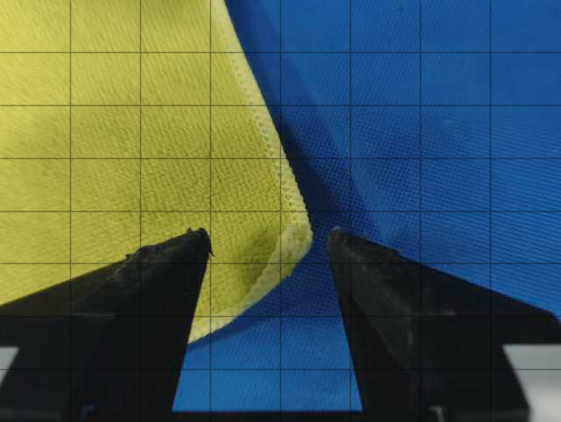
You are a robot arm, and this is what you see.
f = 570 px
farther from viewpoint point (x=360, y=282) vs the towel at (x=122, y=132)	the towel at (x=122, y=132)
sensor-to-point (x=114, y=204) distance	19 cm
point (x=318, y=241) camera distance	19 cm
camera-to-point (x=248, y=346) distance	19 cm
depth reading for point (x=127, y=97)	20 cm
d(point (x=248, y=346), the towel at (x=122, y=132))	8 cm
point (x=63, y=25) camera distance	20 cm
